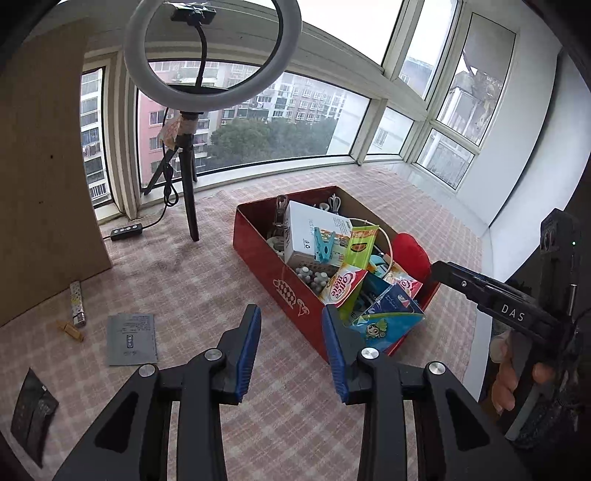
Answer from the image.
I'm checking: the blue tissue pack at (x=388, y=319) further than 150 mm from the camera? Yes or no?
Yes.
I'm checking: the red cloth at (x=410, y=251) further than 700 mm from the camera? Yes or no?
No.
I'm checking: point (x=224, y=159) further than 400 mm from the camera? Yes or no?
Yes.
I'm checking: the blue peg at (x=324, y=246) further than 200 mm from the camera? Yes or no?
Yes.
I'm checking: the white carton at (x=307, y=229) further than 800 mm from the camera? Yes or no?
No.
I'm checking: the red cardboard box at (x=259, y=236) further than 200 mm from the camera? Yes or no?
Yes.
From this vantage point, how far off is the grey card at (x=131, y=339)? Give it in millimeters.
230 mm.
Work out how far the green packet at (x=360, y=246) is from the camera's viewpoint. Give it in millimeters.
307 mm.
